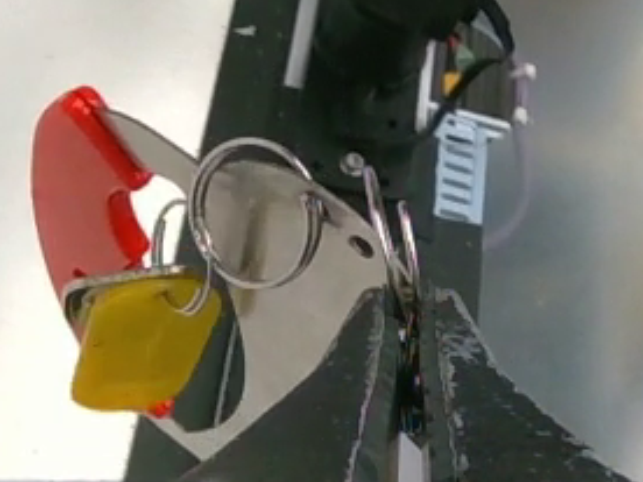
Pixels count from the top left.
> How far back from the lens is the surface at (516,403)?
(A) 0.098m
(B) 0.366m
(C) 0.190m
(A)
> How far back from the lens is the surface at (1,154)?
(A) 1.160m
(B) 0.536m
(B)
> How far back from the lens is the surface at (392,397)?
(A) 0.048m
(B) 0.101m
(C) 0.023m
(B)
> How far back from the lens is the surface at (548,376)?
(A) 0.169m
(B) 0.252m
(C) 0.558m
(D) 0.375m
(C)
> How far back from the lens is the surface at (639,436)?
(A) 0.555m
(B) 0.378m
(A)
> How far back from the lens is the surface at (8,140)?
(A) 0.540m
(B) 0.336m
(A)
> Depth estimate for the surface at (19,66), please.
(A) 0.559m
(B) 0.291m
(A)
